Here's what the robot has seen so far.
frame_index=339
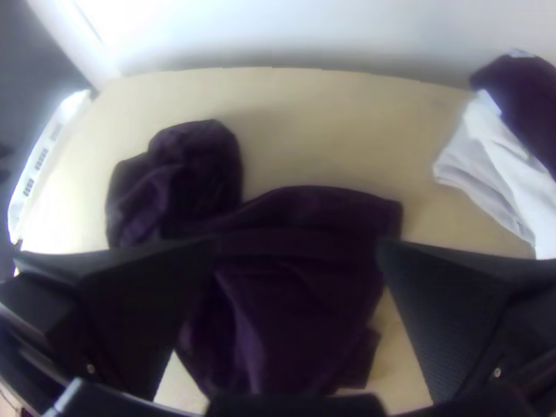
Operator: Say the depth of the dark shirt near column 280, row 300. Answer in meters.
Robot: 0.246 m.
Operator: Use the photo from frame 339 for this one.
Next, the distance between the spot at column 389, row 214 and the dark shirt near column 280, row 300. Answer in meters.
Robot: 0.145 m.
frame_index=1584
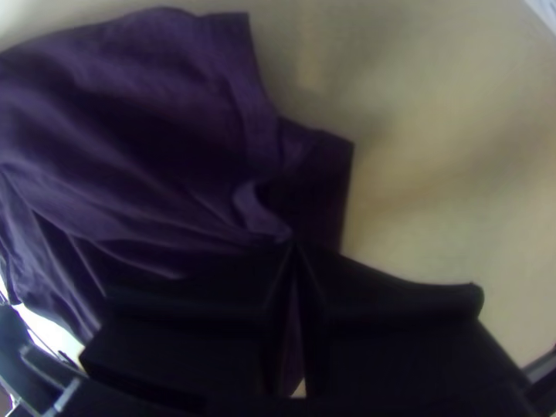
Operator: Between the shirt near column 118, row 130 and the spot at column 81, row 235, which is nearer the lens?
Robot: The shirt near column 118, row 130.
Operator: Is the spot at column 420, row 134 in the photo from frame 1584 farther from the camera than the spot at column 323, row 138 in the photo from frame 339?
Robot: No.
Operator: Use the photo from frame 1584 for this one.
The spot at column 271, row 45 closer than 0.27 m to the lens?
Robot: Yes.
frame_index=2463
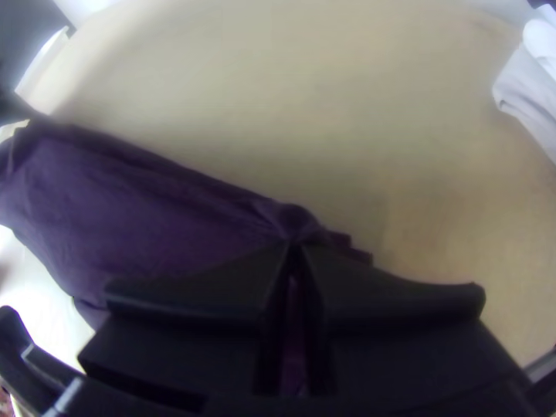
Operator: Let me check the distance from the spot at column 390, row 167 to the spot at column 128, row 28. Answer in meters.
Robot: 0.462 m.
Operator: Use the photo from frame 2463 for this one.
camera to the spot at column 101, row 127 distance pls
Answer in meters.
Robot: 0.239 m.
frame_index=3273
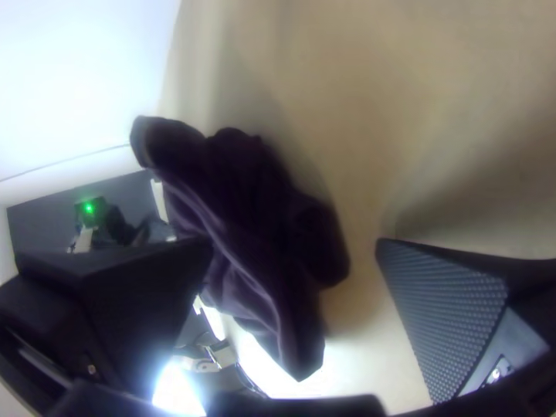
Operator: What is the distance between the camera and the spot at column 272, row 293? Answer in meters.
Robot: 0.138 m.
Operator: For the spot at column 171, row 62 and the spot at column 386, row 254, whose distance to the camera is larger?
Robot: The spot at column 171, row 62.
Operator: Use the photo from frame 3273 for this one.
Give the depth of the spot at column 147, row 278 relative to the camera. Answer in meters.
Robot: 0.066 m.
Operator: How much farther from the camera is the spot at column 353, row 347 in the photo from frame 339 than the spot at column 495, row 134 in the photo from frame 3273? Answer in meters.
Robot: 0.167 m.
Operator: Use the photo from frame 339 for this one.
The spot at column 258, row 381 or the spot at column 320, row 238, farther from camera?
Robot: The spot at column 320, row 238.
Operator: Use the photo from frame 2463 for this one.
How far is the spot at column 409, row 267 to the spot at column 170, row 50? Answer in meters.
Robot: 0.329 m.
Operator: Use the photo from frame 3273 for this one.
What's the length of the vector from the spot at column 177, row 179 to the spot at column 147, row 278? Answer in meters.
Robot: 0.081 m.
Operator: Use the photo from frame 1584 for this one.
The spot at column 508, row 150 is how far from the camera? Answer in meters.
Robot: 0.101 m.
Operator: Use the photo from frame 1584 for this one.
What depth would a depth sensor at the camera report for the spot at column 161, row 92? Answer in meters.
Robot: 0.123 m.
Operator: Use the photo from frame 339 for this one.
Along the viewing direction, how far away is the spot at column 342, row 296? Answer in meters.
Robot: 0.243 m.
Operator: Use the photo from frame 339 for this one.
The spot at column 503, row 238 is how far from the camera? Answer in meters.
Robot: 0.224 m.
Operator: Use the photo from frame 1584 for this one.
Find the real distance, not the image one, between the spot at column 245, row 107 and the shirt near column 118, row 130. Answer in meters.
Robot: 0.080 m.
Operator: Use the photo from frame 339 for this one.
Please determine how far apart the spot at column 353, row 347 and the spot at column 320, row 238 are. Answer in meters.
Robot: 0.117 m.
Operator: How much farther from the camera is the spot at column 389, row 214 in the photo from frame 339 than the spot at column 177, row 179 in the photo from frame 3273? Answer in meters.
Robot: 0.131 m.
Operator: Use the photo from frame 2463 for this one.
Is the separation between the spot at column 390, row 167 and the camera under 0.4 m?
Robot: Yes.
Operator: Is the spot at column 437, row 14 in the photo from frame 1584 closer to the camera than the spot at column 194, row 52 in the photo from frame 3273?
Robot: Yes.
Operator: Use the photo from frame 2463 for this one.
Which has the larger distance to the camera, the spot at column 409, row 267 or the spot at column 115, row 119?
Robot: The spot at column 115, row 119.
